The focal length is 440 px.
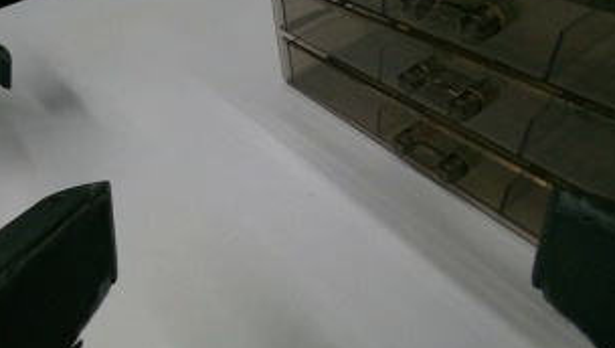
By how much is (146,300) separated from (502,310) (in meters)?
0.143

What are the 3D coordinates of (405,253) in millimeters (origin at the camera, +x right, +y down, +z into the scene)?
(41, 34, 190)

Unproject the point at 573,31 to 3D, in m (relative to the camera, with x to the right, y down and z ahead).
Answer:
(0.078, -0.042, 0.133)

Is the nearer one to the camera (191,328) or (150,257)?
(191,328)

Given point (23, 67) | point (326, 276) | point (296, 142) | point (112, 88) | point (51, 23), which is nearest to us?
point (326, 276)

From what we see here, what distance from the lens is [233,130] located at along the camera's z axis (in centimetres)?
25.7

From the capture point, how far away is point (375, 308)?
17.5cm

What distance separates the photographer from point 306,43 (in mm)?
243

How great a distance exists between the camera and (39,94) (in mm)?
312

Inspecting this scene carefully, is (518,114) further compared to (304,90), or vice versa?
(304,90)

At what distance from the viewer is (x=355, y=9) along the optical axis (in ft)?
0.656

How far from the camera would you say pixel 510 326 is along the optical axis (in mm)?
166

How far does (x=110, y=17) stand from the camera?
38.5cm

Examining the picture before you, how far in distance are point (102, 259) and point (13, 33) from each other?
0.419 m

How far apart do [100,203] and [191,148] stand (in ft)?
0.579

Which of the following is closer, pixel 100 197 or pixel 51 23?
pixel 100 197

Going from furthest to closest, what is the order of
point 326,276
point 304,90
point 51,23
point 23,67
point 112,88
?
point 51,23 > point 23,67 > point 112,88 > point 304,90 > point 326,276

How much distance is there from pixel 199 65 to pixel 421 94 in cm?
18.2

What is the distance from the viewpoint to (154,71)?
31.2 cm

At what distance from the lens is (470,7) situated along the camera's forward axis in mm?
154

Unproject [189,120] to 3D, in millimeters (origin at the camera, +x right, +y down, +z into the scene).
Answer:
(-74, -33, 269)

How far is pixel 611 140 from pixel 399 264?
8.7 centimetres

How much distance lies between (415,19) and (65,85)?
0.267 meters
